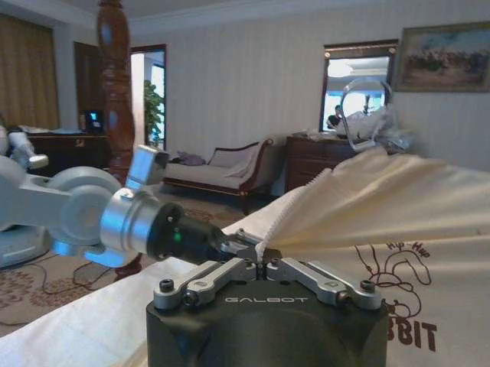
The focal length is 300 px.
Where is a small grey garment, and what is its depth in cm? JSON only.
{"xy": [187, 160], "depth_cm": 409.9}
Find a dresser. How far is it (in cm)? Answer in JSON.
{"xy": [308, 157], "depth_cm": 314.2}
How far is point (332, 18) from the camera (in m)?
3.300
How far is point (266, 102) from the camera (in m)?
3.817
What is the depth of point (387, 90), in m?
3.102
